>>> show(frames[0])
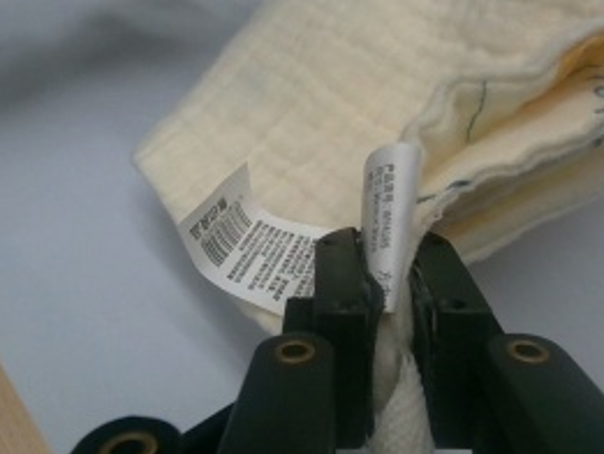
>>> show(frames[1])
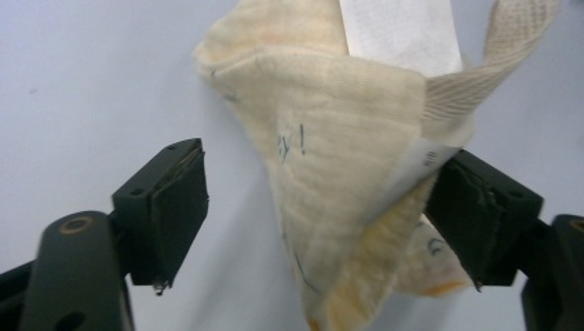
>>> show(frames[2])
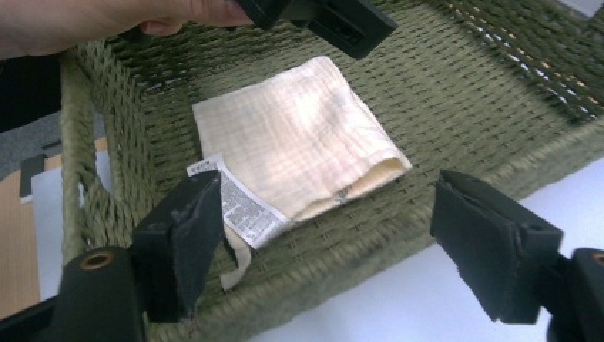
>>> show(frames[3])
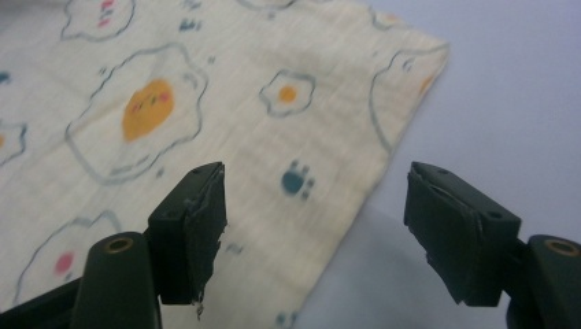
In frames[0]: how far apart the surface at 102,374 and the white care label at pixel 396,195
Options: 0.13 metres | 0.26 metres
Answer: 0.13 metres
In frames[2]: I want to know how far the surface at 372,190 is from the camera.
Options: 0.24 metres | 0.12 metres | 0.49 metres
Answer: 0.24 metres
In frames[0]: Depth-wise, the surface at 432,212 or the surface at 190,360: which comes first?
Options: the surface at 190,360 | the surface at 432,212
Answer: the surface at 432,212
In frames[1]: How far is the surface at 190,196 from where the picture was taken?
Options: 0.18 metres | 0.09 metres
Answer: 0.09 metres
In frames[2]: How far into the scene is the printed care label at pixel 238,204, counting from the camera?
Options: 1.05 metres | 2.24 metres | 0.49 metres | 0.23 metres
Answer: 0.23 metres
